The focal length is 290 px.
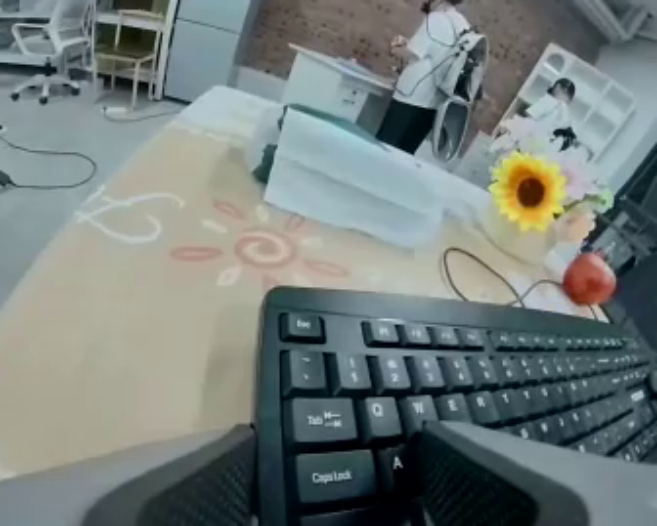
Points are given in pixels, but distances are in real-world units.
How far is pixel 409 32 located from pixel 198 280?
3.25 metres

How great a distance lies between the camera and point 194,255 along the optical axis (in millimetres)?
174

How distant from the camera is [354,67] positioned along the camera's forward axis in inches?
75.10

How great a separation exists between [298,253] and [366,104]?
2.46 m

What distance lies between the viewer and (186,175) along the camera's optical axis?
0.749ft

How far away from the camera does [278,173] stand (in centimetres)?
23.7

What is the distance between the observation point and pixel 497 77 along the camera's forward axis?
102.81 inches

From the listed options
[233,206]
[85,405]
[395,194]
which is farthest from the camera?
[395,194]

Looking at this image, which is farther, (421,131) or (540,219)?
(421,131)

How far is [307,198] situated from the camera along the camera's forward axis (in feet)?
0.81

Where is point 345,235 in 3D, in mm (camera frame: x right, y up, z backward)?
(14, 24, -252)

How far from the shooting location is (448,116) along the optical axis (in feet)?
5.90

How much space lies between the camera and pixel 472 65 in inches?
62.13

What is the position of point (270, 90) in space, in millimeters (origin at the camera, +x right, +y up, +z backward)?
(-590, 1734, -2754)

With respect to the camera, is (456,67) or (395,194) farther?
(456,67)

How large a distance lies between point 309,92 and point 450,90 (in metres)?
0.92

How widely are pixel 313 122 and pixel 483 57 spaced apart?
2.08m

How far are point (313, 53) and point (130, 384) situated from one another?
2.25 m

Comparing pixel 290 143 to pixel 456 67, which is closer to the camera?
pixel 290 143

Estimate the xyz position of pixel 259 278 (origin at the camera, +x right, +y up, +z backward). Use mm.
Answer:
(-43, -9, -180)

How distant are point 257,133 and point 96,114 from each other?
2.34 metres

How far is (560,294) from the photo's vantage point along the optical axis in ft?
1.20

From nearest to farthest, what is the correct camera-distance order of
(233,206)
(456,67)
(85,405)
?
(85,405), (233,206), (456,67)
